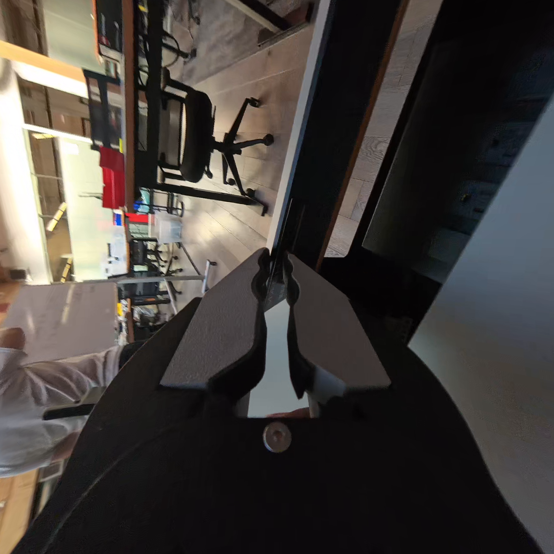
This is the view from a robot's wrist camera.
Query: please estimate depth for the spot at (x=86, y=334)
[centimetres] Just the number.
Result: 153
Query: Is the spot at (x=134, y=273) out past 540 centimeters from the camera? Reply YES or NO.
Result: NO
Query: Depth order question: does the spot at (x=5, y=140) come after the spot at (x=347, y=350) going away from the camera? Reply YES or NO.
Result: YES
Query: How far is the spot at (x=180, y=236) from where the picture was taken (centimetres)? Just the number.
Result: 378
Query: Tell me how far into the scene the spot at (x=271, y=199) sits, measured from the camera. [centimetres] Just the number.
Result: 159
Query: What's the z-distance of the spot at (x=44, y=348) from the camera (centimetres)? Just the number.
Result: 137
